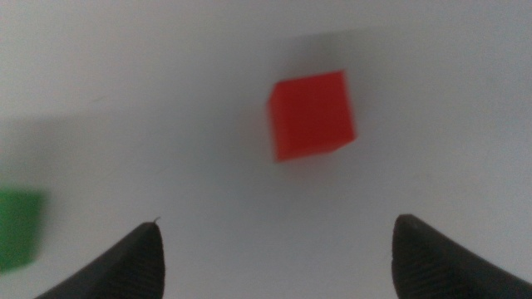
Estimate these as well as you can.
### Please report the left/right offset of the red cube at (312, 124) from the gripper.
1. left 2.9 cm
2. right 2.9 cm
2.

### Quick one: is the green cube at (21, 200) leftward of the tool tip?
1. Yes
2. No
1.

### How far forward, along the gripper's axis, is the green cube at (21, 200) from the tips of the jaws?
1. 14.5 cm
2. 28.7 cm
1.

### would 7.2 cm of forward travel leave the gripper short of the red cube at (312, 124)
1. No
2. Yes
2.

